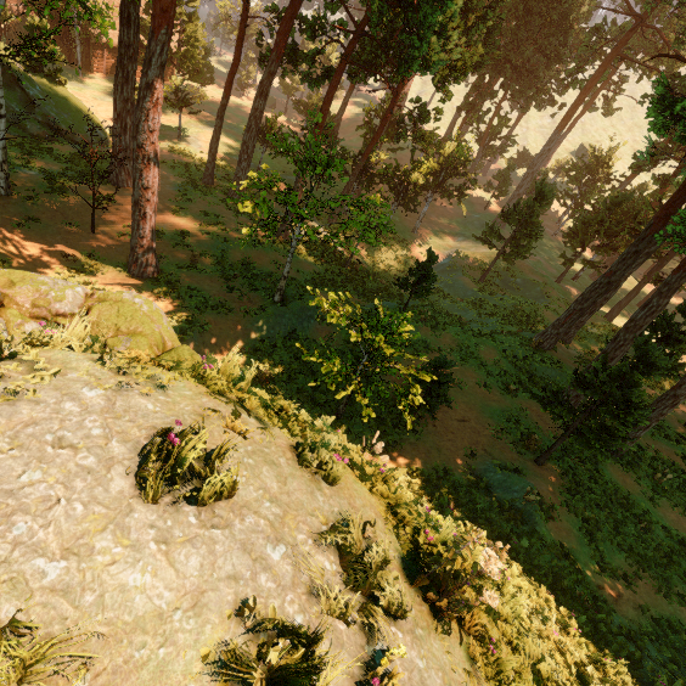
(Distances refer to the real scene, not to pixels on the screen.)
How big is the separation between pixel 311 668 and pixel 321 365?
47.9 feet

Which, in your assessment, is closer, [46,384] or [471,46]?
[46,384]

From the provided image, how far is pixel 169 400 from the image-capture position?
3.34 meters

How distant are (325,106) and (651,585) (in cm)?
2421

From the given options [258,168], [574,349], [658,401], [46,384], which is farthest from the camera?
[258,168]

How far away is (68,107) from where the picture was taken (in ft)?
86.3

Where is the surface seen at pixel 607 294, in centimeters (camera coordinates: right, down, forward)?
(1493, -278, 2244)

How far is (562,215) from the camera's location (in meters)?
55.0

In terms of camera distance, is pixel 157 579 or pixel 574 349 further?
pixel 574 349

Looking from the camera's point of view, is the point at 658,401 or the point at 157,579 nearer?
the point at 157,579

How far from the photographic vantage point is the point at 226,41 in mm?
73497

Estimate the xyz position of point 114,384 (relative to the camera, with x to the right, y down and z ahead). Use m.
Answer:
(-1.85, 0.33, 3.10)

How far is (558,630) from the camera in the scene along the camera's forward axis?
8.37m

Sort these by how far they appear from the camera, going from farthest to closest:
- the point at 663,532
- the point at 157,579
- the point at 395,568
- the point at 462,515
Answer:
the point at 663,532
the point at 462,515
the point at 395,568
the point at 157,579

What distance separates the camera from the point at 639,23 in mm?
33553

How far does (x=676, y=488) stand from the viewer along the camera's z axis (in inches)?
687

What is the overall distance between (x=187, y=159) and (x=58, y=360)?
33.2 metres

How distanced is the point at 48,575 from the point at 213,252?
19.8 meters

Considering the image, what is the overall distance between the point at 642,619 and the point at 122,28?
30.9 metres

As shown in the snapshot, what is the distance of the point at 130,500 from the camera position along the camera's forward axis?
8.00ft

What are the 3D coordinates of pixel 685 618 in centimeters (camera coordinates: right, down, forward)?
(1030, 828, 1246)

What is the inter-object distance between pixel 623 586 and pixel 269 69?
28.8m

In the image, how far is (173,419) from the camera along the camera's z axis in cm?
311
